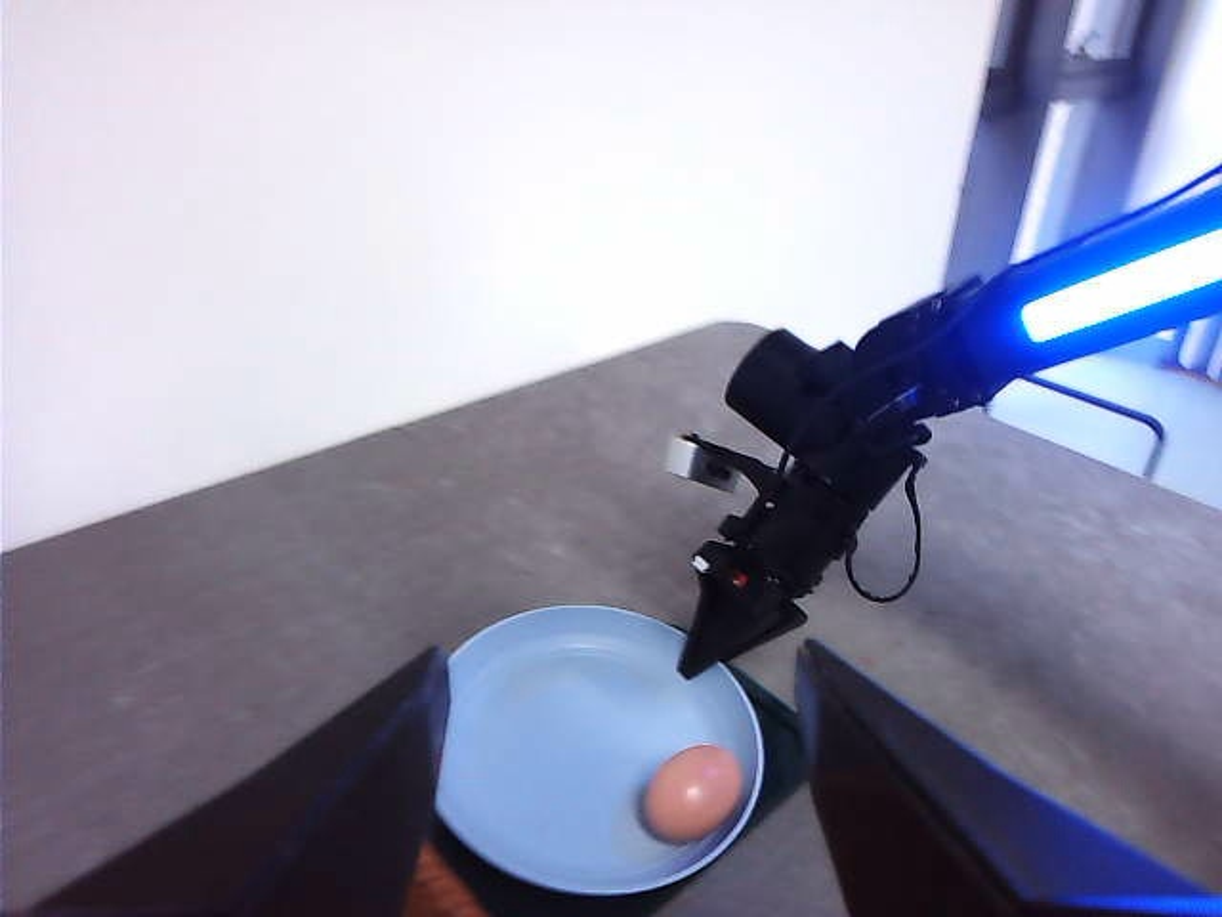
What size is the egg along its longest edge in metres? Leave out the unit. 0.065
At what distance from the camera does the egg appear in metres? Leave out the unit. 0.498
